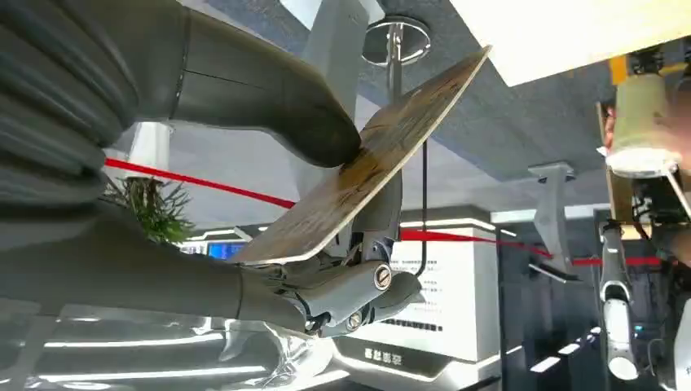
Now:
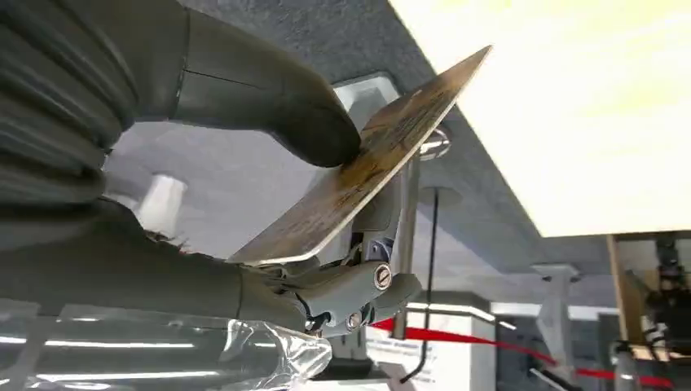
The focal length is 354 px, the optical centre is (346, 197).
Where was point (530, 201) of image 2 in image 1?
[485, 31]
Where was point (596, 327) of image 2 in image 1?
[592, 222]
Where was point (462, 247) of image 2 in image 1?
[457, 158]
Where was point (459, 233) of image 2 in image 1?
[453, 143]
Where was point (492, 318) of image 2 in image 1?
[493, 227]
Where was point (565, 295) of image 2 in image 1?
[561, 194]
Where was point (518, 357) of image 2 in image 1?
[520, 262]
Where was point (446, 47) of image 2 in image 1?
out of view
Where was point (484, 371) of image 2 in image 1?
[487, 276]
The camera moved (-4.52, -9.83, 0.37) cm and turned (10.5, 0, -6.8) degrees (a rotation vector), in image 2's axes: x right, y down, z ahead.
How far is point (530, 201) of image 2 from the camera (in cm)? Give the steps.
Same point in image 1: (485, 31)
Lens distortion: small
Without the rotation = (485, 31) rotated by (-10.5, 0, 6.8) degrees = (490, 121)
Shift in y = 121 - 201 = -80 px
Pixels from centre = 121 - 197 = -76 px
Depth = (focal length * move down - pixels from centre * move ahead) / shift = (354 * (-9.83) - (-76) * 0.37) / (-80) = (-3479.82 - (-28.12)) / (-80) = -3451.7 / (-80) = 43.1 cm
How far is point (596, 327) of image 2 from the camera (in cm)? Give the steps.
Same point in image 1: (592, 222)
Lens distortion: small
Without the rotation = (592, 222) rotated by (-10.5, 0, 6.8) degrees = (593, 319)
Shift in y = 319 - 327 = -8 px, too small to triangulate
Estimated depth ≈ 461.8 cm
